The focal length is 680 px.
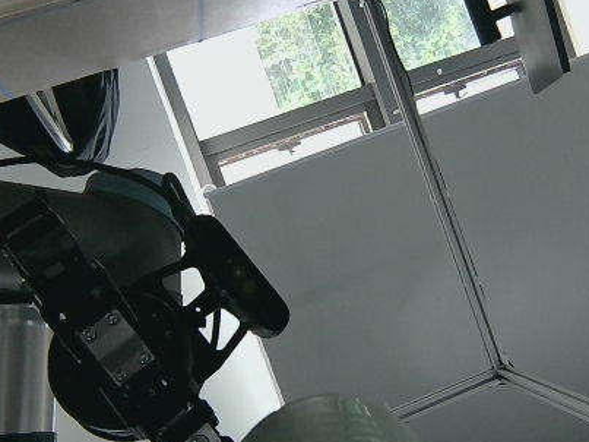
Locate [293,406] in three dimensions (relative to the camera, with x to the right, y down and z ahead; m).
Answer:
(0.000, 0.050, 0.183)

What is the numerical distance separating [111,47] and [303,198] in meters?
1.045

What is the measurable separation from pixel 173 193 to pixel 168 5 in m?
0.801

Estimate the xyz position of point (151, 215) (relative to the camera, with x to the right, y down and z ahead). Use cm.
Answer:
(-10.5, -0.4, 50.3)

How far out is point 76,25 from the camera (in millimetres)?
1123

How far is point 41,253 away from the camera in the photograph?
0.291 meters

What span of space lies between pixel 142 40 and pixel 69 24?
21.9cm

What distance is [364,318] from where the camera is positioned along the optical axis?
7.511 ft

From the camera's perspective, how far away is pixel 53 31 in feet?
3.643

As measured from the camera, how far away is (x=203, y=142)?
2.778m

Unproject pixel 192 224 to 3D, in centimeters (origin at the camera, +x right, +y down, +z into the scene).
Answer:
(-6.3, 0.2, 42.2)

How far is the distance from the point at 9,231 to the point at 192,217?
15.2 cm

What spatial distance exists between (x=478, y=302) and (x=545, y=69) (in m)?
0.571

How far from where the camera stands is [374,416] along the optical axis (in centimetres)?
17.6

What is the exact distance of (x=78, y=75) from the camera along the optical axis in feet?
4.552

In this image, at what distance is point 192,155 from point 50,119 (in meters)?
0.811

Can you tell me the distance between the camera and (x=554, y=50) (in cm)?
102.8

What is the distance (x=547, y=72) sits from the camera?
112.9cm

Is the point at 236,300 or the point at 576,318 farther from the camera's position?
the point at 576,318
